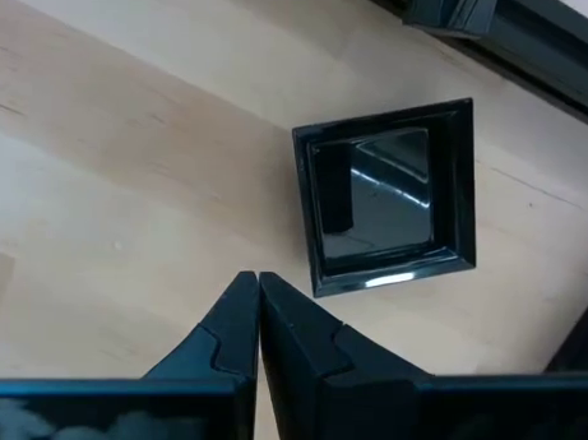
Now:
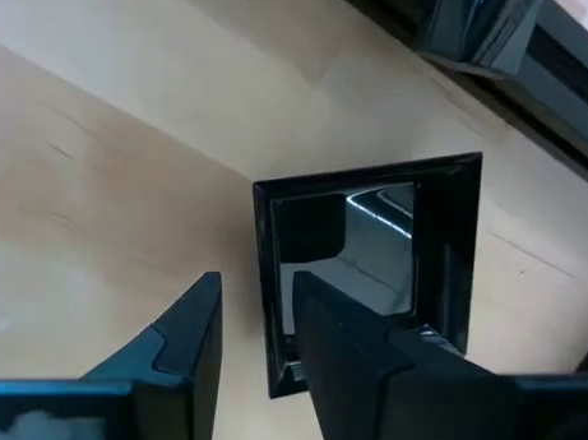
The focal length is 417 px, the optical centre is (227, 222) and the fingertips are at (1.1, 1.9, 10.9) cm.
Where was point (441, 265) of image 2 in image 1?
[451, 199]
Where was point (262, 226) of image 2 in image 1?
[301, 165]
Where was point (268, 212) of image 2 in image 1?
[305, 153]
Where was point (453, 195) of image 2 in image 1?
[454, 137]
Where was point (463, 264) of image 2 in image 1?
[465, 198]
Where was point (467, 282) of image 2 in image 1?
[471, 212]
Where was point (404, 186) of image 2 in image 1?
[414, 130]
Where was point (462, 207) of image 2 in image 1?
[461, 143]
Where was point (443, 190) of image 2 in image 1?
[444, 132]
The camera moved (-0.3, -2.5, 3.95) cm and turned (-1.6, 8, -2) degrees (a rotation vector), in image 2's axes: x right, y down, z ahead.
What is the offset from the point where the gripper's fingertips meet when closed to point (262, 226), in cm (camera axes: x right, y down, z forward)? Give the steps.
Same point in image 1: (301, 165)
Lens distortion: small
Without the rotation = (301, 165) rotated by (1.6, -8, 2) degrees = (244, 156)
Shift in y = 156 − 226 = -70 px
Pixels from centre = 156 − 222 = -66 px
Depth = (focal length × move down − pixels from centre × move ahead) ÷ shift = (417 × (-2.5) − (-66) × 3.95) ÷ (-70) = (-1042.5 − (-260.7)) ÷ (-70) = -781.8 ÷ (-70) = 11.2 cm
Right of the camera = (x − centre x) × depth ÷ focal length = (262 − 227) × 11.2 ÷ 417 = 0.9 cm
Down from the camera = (y − centre y) × depth ÷ focal length = (226 − 222) × 11.2 ÷ 417 = 0.1 cm
Offset = (right, down, depth) − fingertips = (0.9, 0.1, 11.2) − (1.1, 1.9, 10.9) = (-0.2, -1.8, 0.3) cm
Between the fingers? maybe
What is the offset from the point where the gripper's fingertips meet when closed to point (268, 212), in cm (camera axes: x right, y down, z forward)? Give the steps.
Same point in image 1: (305, 153)
Lens distortion: small
Without the rotation = (305, 153) rotated by (1.6, -8, 2) degrees = (249, 144)
Shift in y = 144 − 212 = -68 px
Pixels from centre = 144 − 222 = -78 px
Depth = (focal length × move down − pixels from centre × move ahead) ÷ shift = (417 × (-2.5) − (-78) × 3.95) ÷ (-68) = (-1042.5 − (-308.1)) ÷ (-68) = -734.4 ÷ (-68) = 10.8 cm
Right of the camera = (x − centre x) × depth ÷ focal length = (268 − 227) × 10.8 ÷ 417 = 1.1 cm
Down from the camera = (y − centre y) × depth ÷ focal length = (212 − 222) × 10.8 ÷ 417 = -0.3 cm
Offset = (right, down, depth) − fingertips = (1.1, -0.3, 10.8) − (1.1, 1.9, 10.9) = (0.0, -2.2, -0.1) cm
Between the fingers? no
